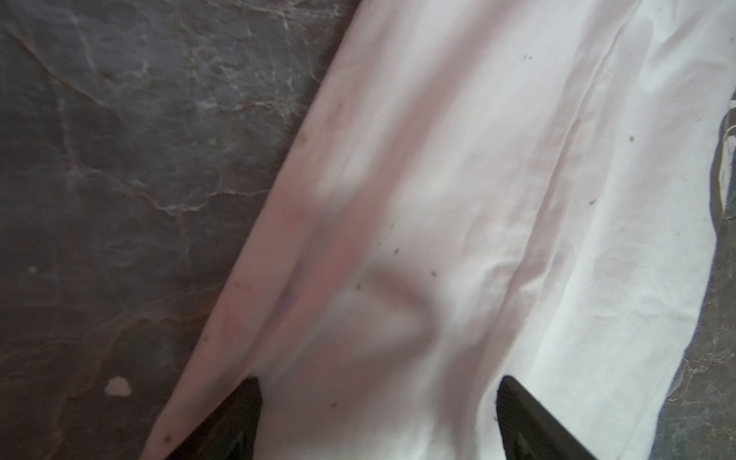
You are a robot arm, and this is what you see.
Estimate how far from the lens point (153, 303) is.
1. 44mm 2. 91mm
2
Estimate how far from the lens point (218, 123) is.
1. 21mm 2. 45mm 3. 95mm
3
Estimate how far from the lens point (497, 453) is.
1. 125mm 2. 60mm
1
Estimate how far from the lens point (409, 455) is.
1. 66mm 2. 115mm 3. 38mm 4. 202mm
2
Estimate how far from the lens point (129, 166) is.
1. 124mm 2. 245mm 3. 175mm 4. 89mm
4
Estimate how far from the lens point (571, 307) is.
1. 58mm 2. 125mm
2
